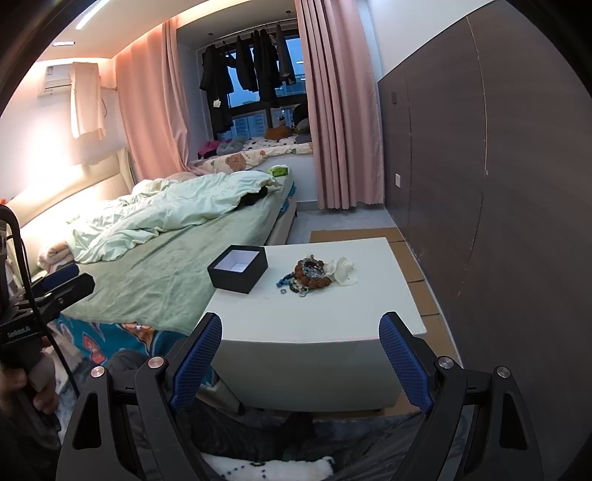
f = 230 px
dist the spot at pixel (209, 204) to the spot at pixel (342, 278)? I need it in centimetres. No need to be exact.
approx. 79 centimetres
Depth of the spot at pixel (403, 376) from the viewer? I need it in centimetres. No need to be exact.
approx. 8 centimetres
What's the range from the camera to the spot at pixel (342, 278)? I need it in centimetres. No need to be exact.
approx. 50 centimetres
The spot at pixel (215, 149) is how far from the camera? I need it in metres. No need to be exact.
approx. 2.40 metres
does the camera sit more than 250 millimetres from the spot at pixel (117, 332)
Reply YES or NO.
YES
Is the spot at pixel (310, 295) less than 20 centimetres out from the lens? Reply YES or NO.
NO
